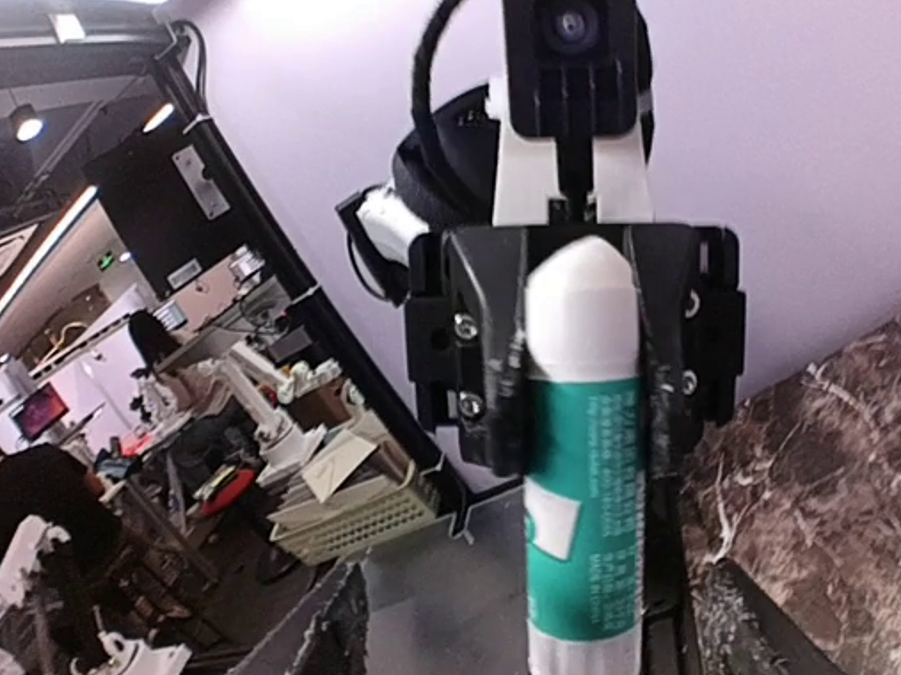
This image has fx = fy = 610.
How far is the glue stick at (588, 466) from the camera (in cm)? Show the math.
Real span ≈ 2.1 cm
Edges: (530, 466), (642, 466)
Span in pixels = 642 - 530 = 112 px
Depth = focal length × real span / span in pixels = 610 × 2.1 / 112 = 11.4 cm
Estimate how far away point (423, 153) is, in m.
0.245
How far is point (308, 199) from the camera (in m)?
0.683
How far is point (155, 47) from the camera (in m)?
0.582
